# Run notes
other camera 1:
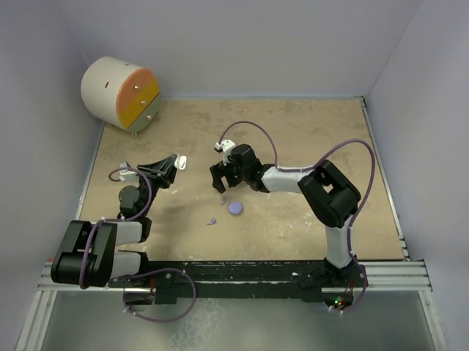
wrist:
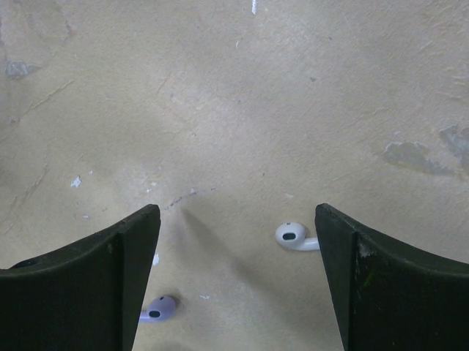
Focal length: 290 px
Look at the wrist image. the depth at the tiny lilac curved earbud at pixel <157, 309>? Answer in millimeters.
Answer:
158
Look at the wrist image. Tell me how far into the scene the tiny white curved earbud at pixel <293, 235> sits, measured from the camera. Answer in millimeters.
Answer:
153
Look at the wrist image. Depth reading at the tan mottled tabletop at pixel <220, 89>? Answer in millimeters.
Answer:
163
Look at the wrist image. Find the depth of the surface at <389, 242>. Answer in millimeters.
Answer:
93
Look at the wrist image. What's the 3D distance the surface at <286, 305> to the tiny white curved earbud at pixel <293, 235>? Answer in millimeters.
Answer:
40
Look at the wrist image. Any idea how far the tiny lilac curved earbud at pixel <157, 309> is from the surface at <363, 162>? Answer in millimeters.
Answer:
136
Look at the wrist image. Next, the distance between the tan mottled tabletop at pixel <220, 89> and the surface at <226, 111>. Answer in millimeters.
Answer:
14
